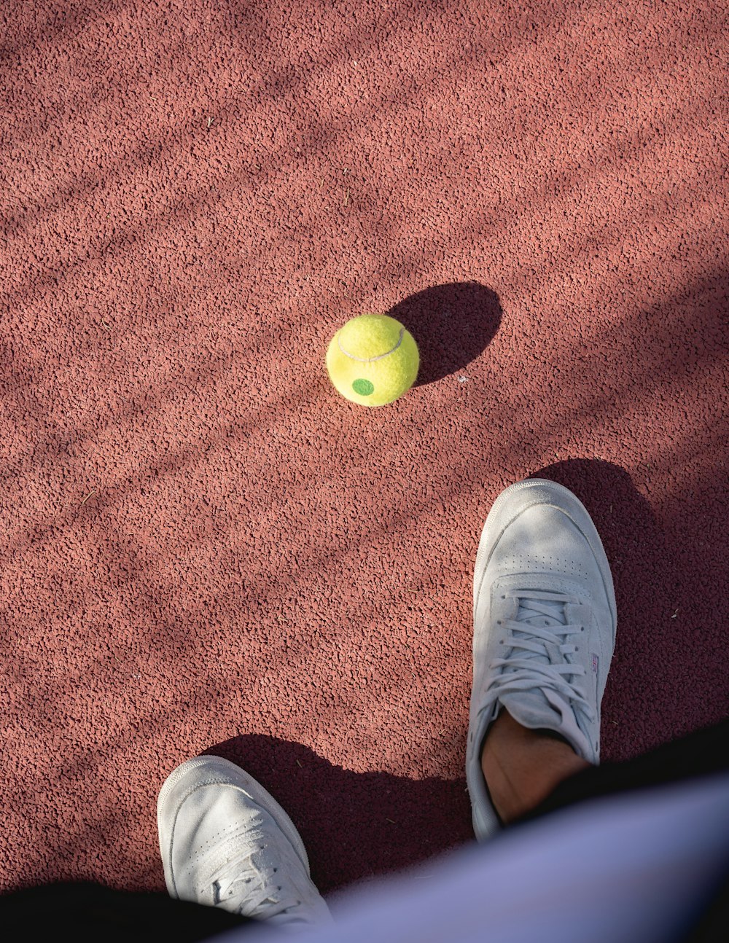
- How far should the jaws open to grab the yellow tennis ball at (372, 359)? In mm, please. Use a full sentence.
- In reality, the yellow tennis ball at (372, 359) is 66 mm wide.
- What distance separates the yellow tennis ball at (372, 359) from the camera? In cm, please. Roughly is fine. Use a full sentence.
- The yellow tennis ball at (372, 359) appears at a camera distance of 70 cm.
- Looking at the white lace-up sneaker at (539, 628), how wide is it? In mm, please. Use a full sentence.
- The real width of the white lace-up sneaker at (539, 628) is roughly 103 mm.
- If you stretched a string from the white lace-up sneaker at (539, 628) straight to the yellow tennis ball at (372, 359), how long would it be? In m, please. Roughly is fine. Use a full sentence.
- Measured point to point, the white lace-up sneaker at (539, 628) and the yellow tennis ball at (372, 359) are 0.23 m apart.
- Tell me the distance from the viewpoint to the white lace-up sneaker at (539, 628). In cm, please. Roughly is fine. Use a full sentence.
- The white lace-up sneaker at (539, 628) sits 73 cm from the camera.
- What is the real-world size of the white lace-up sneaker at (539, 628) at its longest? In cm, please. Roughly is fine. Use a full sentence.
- Physically, the white lace-up sneaker at (539, 628) is about 26 cm in length.
